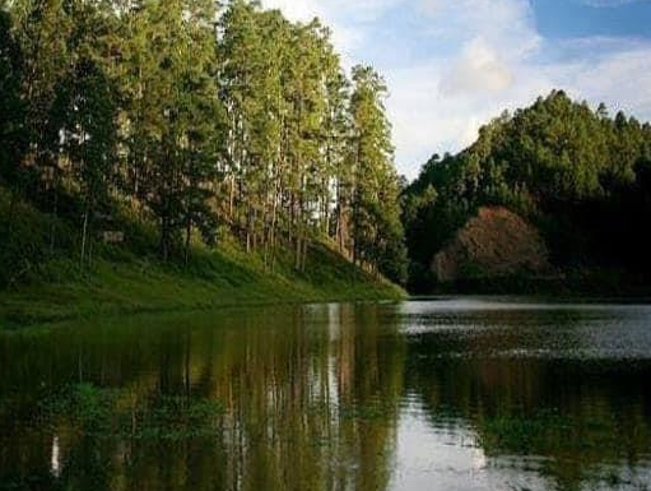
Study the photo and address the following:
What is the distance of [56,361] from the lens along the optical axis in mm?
36661

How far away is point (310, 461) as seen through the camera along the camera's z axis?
19447 millimetres

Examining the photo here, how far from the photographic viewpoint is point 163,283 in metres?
76.6

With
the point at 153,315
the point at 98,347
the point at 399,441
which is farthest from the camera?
the point at 153,315

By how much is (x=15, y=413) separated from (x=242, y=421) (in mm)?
6226

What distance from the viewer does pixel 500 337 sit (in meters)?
53.2

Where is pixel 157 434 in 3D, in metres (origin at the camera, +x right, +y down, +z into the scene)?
(-4.11, 4.62, 22.36)

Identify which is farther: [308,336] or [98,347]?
[308,336]

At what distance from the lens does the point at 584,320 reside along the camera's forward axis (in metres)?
71.3

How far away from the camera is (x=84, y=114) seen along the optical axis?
70588mm

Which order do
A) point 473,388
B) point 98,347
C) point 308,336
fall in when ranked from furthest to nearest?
point 308,336
point 98,347
point 473,388

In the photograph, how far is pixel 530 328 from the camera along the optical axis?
61402mm

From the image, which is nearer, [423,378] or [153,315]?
[423,378]

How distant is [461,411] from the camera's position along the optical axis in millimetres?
26728

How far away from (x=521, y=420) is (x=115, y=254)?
58.7 m

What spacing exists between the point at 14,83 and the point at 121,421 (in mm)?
44811

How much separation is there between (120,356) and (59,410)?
13.7 metres

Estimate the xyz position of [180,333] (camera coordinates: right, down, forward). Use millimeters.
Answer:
(-8145, 4928, 51014)

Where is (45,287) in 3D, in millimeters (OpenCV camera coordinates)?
(-18899, 2822, 61455)

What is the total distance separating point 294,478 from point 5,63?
52.1m

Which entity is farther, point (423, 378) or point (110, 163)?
point (110, 163)

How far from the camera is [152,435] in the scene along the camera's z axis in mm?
22236

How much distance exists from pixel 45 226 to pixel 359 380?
47.1 metres
